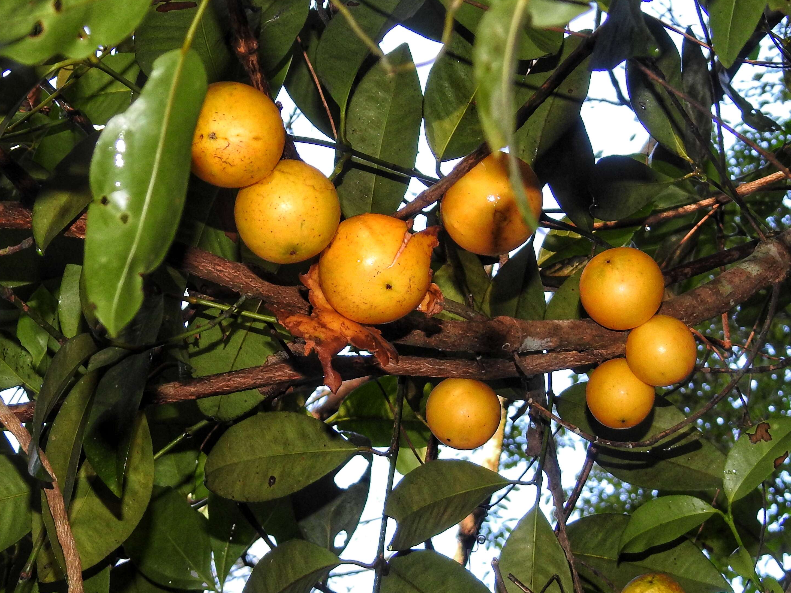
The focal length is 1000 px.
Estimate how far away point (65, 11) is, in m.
0.239
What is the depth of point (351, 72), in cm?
39.9
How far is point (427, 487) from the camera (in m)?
0.448
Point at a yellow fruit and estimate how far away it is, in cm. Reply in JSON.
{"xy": [376, 268], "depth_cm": 34.6}
